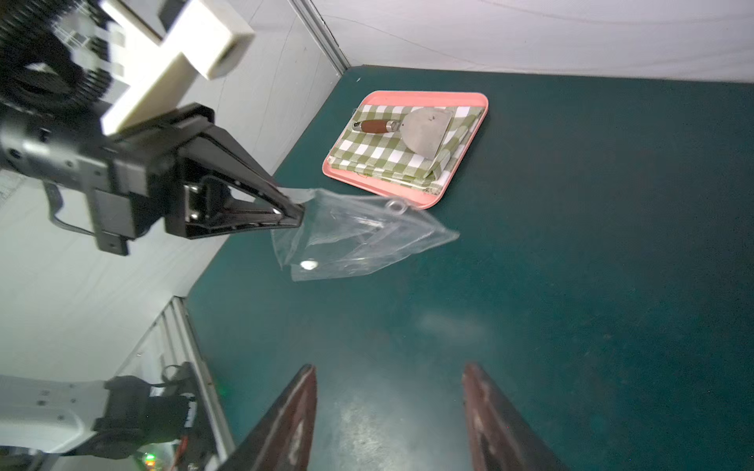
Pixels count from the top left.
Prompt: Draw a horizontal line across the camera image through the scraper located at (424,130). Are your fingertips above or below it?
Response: Below.

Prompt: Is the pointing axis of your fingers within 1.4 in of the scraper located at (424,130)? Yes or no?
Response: No.

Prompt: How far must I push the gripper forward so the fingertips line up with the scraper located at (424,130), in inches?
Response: 17.1 in.

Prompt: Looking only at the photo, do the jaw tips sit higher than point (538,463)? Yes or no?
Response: Yes.

